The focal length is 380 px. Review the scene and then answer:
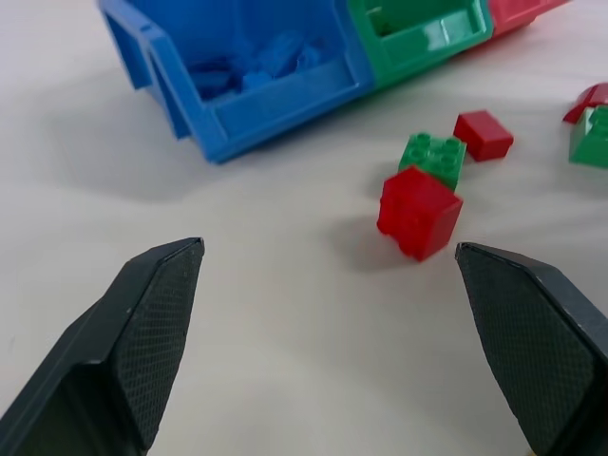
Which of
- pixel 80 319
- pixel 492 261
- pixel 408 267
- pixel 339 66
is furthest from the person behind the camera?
pixel 339 66

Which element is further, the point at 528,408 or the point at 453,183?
the point at 453,183

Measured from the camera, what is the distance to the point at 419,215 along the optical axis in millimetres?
174

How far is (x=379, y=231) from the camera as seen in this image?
201 mm

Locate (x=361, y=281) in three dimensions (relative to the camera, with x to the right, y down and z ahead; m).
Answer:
(0.028, 0.025, 0.179)

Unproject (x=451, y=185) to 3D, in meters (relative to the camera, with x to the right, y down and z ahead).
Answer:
(0.081, -0.024, 0.204)

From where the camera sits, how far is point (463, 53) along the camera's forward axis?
0.333 meters

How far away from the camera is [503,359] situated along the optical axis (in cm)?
7.9

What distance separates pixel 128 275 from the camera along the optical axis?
72 mm

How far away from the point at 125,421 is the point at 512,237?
190 millimetres

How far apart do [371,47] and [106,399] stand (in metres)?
0.258

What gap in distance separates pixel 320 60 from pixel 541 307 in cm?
22.3

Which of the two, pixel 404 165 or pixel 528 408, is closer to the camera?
pixel 528 408

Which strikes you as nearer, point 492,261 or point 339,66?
point 492,261

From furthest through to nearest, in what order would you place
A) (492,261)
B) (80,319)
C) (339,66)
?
(339,66), (492,261), (80,319)

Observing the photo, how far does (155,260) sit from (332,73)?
0.206 m

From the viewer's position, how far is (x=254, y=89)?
0.225 metres

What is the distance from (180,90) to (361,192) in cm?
11.8

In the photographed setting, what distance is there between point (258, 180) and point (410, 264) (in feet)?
0.348

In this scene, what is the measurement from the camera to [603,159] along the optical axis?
0.723 ft

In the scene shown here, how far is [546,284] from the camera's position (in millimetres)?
70

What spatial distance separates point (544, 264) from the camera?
0.076m

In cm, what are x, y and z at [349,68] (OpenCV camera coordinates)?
(3.0, -10.7, 24.9)
